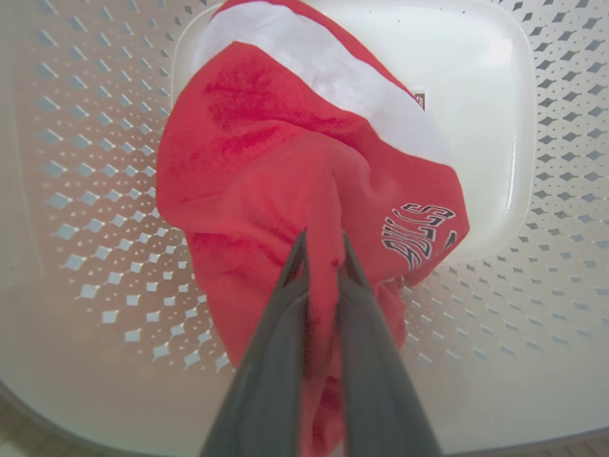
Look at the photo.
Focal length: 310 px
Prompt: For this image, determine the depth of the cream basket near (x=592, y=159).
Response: 0.17 m

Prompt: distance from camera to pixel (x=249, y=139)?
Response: 0.19 m

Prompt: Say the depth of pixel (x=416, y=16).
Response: 0.20 m

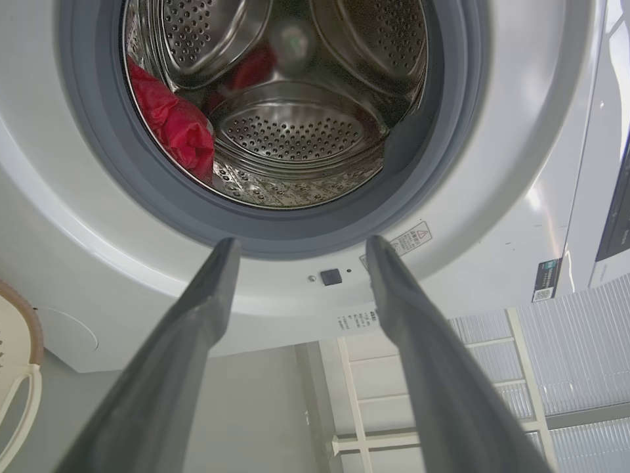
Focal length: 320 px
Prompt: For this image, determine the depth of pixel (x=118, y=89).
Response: 0.31 m

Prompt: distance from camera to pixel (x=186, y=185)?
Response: 0.37 m

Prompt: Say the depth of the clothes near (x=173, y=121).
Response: 0.37 m

